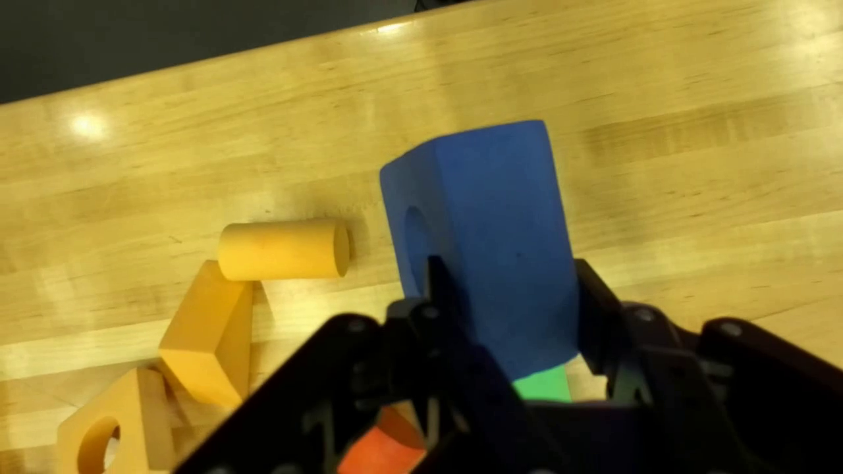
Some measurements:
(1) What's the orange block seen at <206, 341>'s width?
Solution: Looks like 5.3 centimeters.
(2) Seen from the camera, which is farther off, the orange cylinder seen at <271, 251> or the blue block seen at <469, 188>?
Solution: I think the orange cylinder.
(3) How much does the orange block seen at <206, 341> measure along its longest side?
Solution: That's around 9.8 centimeters.
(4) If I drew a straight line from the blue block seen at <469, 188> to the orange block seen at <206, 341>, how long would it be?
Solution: approx 22.7 centimeters
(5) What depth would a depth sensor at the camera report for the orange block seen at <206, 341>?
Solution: Estimated at 29.6 centimeters.
